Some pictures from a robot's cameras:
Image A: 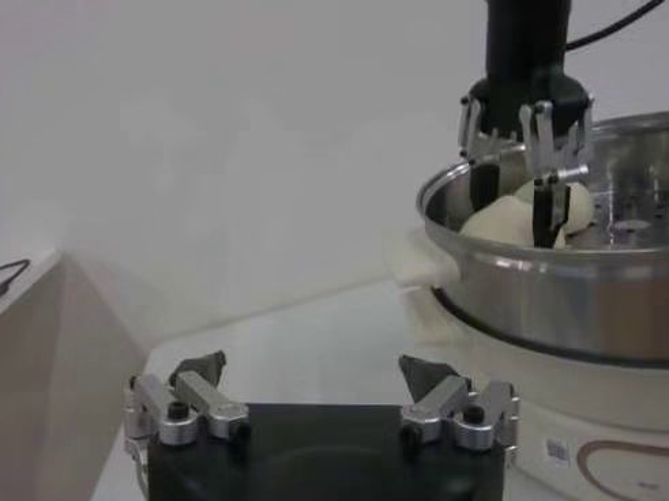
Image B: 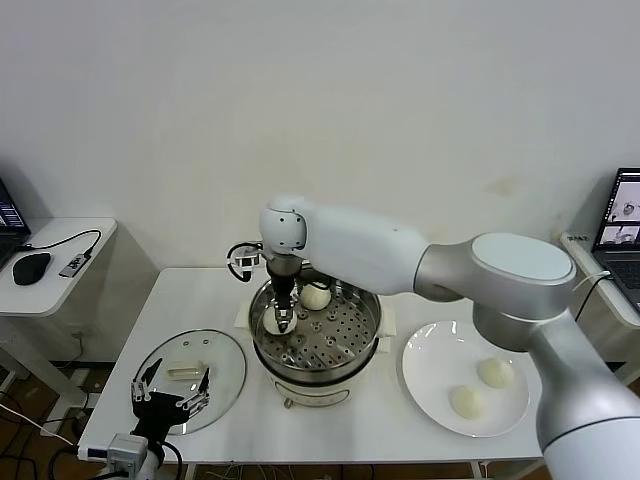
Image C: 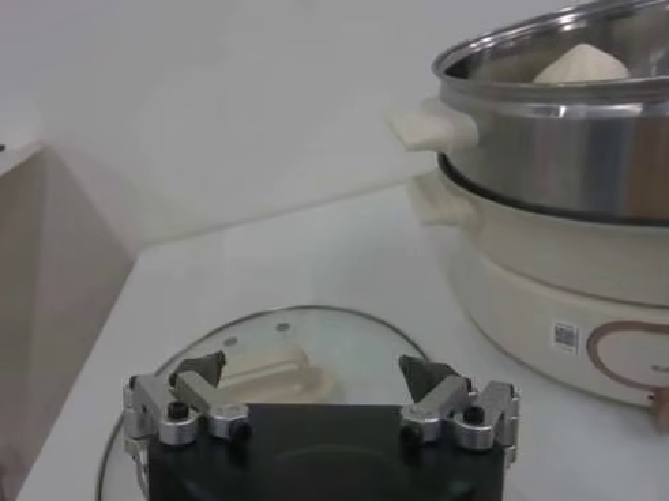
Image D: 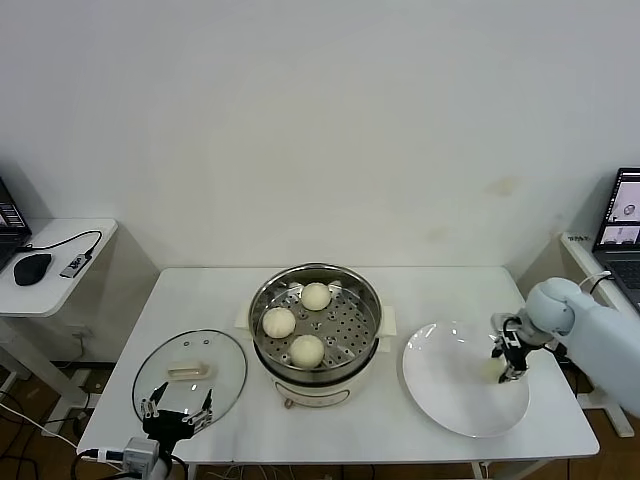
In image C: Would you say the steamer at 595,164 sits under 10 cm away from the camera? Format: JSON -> {"estimate": false}
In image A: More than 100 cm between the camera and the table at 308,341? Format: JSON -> {"estimate": false}
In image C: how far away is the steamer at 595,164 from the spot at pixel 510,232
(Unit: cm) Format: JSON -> {"estimate_cm": 7.5}
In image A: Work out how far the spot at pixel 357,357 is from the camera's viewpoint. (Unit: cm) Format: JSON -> {"estimate_cm": 57.5}
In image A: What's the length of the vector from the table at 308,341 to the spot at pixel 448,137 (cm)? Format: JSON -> {"estimate_cm": 35.8}
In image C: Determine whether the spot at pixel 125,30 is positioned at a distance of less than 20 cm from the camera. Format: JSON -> {"estimate": false}
